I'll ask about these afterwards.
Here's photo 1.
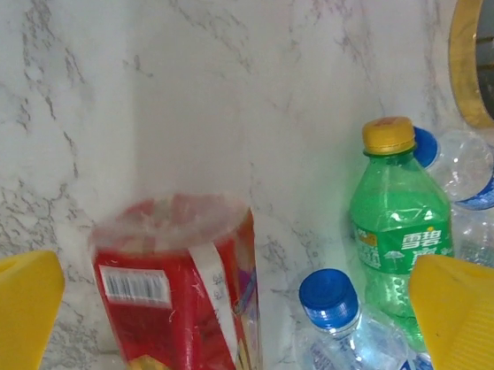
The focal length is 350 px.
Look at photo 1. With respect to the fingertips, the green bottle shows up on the right side of the frame.
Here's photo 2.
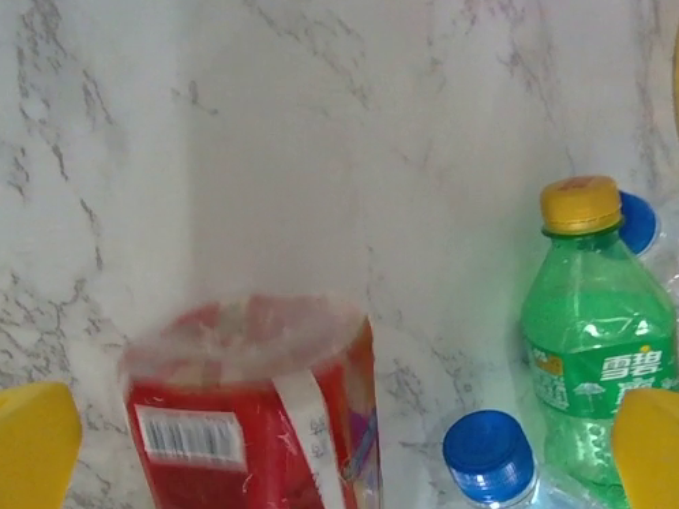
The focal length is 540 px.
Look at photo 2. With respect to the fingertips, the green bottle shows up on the right side of the frame.
